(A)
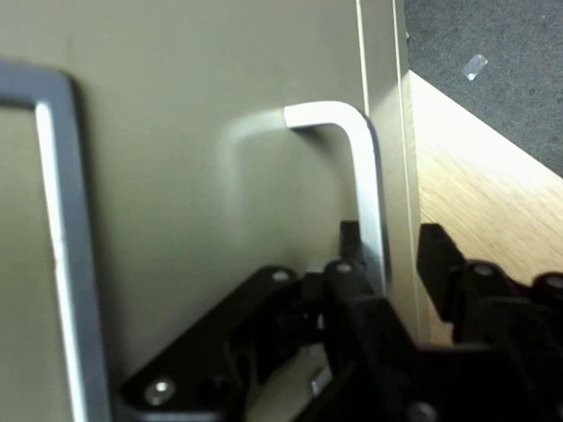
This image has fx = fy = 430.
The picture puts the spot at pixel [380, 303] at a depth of 4.0 in.
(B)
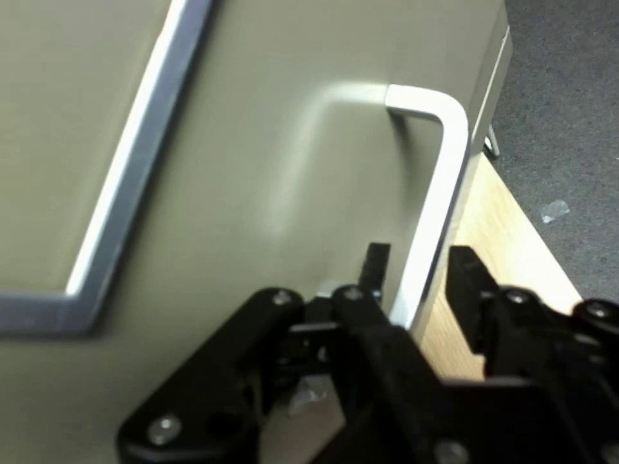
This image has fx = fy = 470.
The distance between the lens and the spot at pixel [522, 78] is 50.8 in.
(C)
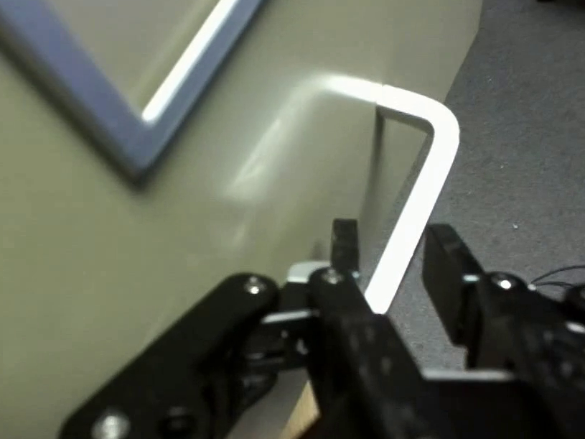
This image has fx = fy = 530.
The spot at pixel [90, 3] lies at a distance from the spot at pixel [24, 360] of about 2.8 in.
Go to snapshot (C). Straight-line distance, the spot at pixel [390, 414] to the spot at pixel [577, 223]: 55.9 in.
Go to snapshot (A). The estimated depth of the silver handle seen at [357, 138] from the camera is 6.4 in.
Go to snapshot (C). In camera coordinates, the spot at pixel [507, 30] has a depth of 64.0 in.
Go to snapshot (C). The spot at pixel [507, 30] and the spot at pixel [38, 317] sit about 70.4 in from each other.
